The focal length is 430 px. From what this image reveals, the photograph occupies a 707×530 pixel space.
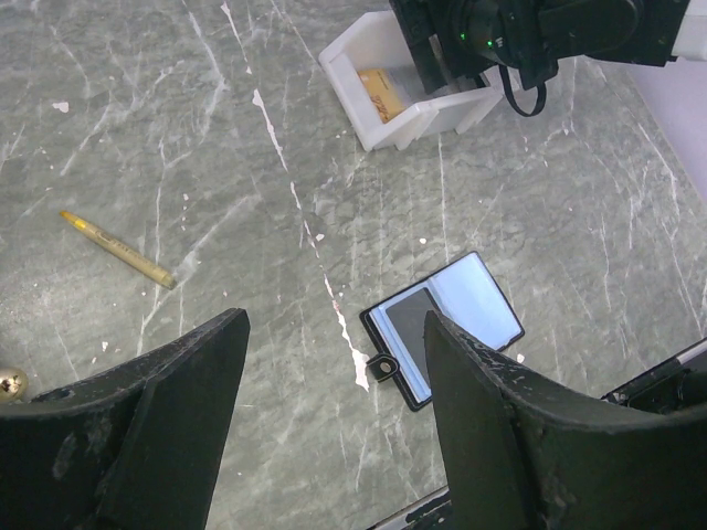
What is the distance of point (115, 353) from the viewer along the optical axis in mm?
338

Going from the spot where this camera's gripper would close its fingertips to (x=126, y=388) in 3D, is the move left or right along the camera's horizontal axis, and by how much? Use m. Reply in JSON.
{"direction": "left", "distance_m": 0.043}

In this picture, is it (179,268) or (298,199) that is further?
(298,199)

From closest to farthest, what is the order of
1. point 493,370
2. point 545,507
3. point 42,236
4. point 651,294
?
point 545,507 → point 493,370 → point 42,236 → point 651,294

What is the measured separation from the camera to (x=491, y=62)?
40.9cm

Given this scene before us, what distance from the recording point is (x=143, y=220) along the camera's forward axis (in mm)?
377

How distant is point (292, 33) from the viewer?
0.49 metres

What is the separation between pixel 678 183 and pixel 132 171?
726 millimetres

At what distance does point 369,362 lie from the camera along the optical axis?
397 mm

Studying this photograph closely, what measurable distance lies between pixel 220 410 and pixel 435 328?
6.6 centimetres

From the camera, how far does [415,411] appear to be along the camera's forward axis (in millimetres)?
397

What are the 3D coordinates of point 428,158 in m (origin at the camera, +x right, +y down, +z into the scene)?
(0.087, -0.126, 0.498)

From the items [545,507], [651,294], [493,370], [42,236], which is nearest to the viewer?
[545,507]

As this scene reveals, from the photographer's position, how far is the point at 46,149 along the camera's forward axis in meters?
0.37

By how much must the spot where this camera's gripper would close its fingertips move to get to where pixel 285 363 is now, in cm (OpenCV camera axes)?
(-5.9, 6.5, 22.7)

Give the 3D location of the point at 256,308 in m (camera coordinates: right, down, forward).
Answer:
(-0.085, 0.036, 0.384)

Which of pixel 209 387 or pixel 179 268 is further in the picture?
pixel 179 268

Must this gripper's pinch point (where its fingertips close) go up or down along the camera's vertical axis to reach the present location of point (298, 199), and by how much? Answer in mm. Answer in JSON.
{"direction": "up", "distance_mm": 87}

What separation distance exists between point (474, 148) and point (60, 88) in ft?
1.44

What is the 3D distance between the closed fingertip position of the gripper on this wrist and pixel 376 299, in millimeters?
274

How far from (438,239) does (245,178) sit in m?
0.21

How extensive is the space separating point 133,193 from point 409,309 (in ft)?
0.90

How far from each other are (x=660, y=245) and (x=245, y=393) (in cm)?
56.4

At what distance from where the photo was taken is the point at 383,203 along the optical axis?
0.46 m

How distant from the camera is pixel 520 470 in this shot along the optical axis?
0.212 ft

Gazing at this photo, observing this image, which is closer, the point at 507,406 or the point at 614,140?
the point at 507,406

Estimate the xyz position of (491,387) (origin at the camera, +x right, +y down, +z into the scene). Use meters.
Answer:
(0.026, 0.023, 0.082)
